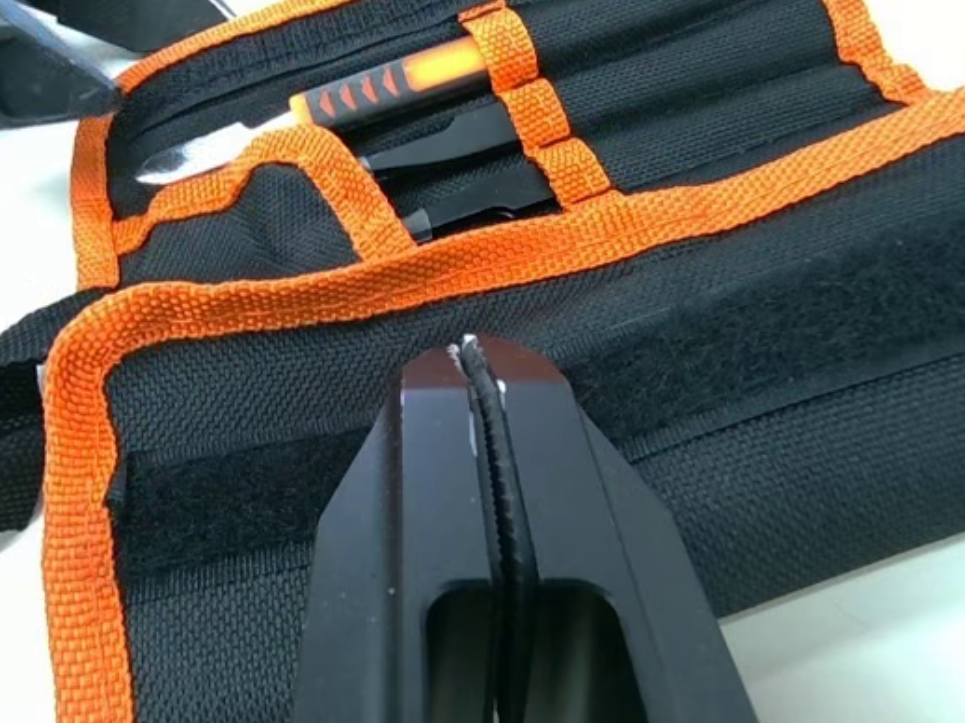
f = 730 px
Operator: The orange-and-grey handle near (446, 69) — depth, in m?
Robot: 0.146 m
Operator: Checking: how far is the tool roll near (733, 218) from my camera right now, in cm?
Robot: 11.8 cm
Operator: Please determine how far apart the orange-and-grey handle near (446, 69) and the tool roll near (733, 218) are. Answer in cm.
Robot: 6.3 cm
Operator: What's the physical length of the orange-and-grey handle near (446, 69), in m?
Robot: 0.039 m
